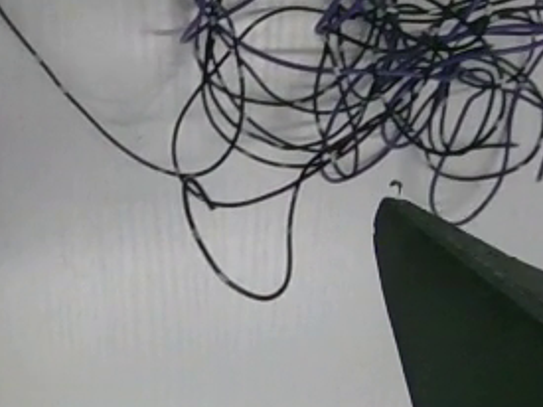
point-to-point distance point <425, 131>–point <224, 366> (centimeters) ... 12.0
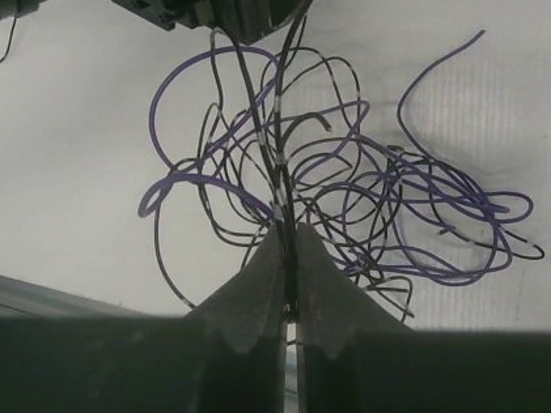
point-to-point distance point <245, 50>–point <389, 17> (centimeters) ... 8.7
